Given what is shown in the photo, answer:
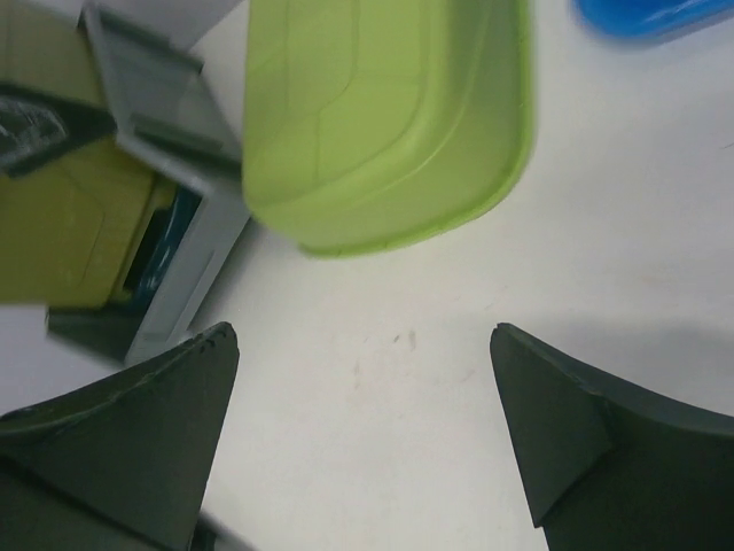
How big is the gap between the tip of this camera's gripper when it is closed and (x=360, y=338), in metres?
0.25

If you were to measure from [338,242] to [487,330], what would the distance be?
0.16 metres

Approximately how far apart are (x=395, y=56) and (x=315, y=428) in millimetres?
321

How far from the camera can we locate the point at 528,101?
306mm

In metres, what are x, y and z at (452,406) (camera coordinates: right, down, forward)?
(0.060, 0.092, 0.321)

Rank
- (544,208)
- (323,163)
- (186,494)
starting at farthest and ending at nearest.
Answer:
(323,163)
(544,208)
(186,494)

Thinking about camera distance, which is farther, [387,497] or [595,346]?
[387,497]

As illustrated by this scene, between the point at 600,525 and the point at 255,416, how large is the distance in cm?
45.8

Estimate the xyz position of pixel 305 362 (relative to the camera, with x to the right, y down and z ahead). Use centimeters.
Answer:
(-6.3, 8.3, 44.3)

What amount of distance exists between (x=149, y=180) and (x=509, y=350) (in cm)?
44.9

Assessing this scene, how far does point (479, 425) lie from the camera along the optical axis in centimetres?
30.4

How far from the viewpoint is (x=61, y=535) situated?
0.07 meters

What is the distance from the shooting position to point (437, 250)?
0.35 metres

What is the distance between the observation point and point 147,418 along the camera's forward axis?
3.51 inches

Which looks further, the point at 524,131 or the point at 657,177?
the point at 524,131

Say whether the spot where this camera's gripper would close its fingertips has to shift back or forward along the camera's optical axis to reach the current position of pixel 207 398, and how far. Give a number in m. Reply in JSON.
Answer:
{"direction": "back", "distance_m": 0.029}

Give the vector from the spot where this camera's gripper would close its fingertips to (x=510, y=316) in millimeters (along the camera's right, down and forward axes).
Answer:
(96, 7, 148)

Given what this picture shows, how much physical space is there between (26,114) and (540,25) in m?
0.31

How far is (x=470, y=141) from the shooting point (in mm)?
292

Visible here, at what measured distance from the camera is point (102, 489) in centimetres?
7.4

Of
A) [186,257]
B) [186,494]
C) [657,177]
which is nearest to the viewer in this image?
[186,494]

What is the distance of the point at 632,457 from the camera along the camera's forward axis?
0.07 metres

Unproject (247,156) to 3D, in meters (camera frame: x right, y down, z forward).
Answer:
(-0.113, -0.113, 0.413)

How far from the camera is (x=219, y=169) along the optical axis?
489 millimetres

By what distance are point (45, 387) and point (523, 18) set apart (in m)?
0.87

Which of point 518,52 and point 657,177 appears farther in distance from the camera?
point 518,52

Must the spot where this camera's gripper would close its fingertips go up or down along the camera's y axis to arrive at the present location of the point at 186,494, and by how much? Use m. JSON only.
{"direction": "down", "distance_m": 0.035}
